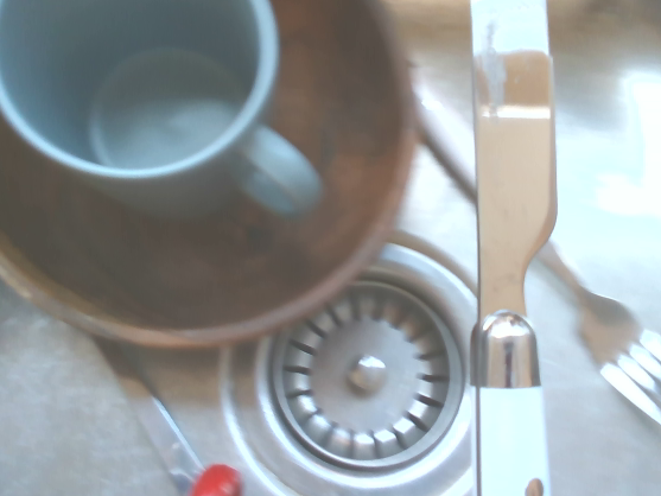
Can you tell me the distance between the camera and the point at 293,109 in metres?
0.317

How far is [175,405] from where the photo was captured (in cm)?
29.1

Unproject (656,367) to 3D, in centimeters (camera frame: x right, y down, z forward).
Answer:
(13.6, 5.0, 30.0)

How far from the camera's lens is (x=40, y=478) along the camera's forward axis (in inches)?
11.24

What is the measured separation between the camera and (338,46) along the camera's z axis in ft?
1.007

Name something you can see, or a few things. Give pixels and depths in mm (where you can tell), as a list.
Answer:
- drain (368, 373): 296 mm
- grey-blue mug (131, 67): 295 mm
- brown bowl (196, 275): 303 mm
- knife (513, 180)
- fork (634, 363): 301 mm

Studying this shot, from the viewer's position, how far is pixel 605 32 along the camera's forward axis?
331mm

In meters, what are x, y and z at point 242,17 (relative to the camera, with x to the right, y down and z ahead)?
(-0.032, -0.084, 0.261)

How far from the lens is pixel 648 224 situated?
1.026 ft

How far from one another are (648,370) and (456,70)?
154mm

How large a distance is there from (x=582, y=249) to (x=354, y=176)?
4.08 inches

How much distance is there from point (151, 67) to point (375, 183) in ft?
0.344

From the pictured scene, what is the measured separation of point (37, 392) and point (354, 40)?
0.629 ft

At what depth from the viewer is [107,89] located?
0.291m

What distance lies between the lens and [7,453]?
288 millimetres

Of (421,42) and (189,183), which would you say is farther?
(421,42)
